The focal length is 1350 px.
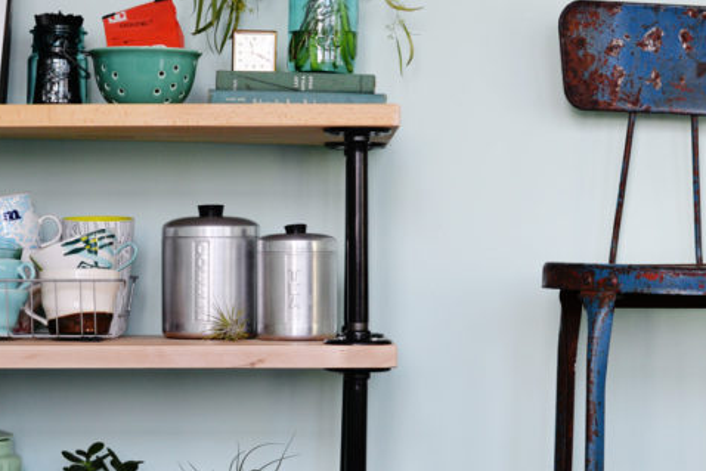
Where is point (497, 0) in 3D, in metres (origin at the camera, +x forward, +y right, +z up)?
(2.26, 0.24, 0.39)

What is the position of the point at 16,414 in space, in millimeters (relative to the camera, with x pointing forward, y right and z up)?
(2208, -552, -294)

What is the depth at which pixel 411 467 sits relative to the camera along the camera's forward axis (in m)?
2.24

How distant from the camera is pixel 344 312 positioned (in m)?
1.97

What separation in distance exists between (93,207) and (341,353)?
1.90 ft

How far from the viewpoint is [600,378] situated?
1916 mm

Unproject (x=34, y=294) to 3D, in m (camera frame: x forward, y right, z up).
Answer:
(2.02, -0.48, -0.09)

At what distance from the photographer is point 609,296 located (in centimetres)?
190

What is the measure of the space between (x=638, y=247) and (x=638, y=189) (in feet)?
0.32

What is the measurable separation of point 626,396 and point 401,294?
1.39ft

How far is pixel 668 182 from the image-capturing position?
2.28m

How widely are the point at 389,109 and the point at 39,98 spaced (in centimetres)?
56

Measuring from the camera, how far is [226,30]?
2215mm

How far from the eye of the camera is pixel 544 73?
7.44 feet

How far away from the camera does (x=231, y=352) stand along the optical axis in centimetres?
188

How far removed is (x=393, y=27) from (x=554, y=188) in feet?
1.25

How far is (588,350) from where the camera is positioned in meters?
1.90

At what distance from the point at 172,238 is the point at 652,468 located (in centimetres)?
90
